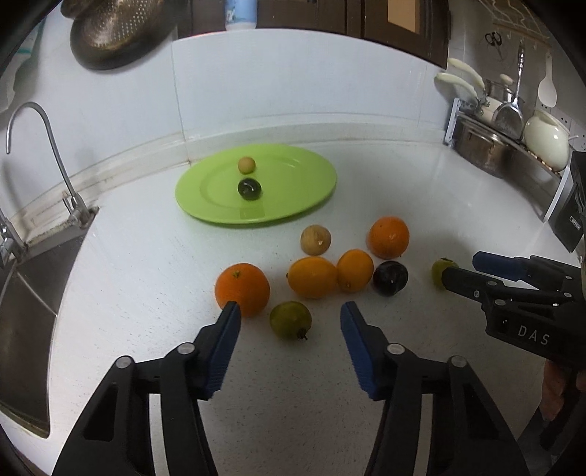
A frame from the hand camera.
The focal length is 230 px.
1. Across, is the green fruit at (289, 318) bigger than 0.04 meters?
Nope
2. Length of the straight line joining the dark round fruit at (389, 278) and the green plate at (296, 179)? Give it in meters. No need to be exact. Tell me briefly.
approx 0.20 meters
